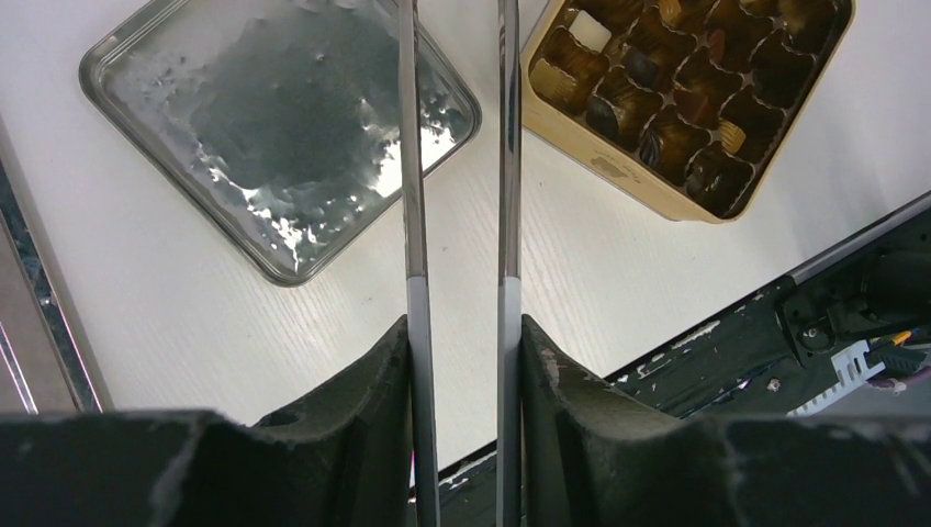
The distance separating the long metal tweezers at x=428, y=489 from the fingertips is 0.048 metres.
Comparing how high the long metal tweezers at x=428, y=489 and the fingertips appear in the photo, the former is lower.
